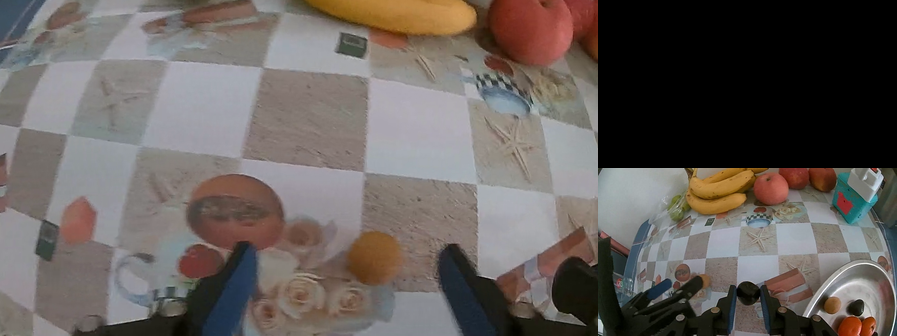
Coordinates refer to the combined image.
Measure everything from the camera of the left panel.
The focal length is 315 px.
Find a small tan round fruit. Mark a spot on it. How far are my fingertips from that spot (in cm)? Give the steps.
Where the fingertips would meet: at (344, 243), depth ≈ 13.1 cm
Small tan round fruit: at (374, 257), depth ≈ 13.5 cm
Forward = object depth - fingertip depth = 13.5 - 13.1 = 0.4 cm
Right of the fingertips ≈ 1.3 cm
Down from the fingertips ≈ 0.8 cm
Straight-line distance = sqrt(forward^2 + right^2 + down^2) = sqrt(0.4^2 + 1.3^2 + 0.8^2) = 1.6 cm
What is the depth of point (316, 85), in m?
0.19
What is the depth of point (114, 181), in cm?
15.0
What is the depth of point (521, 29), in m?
0.20
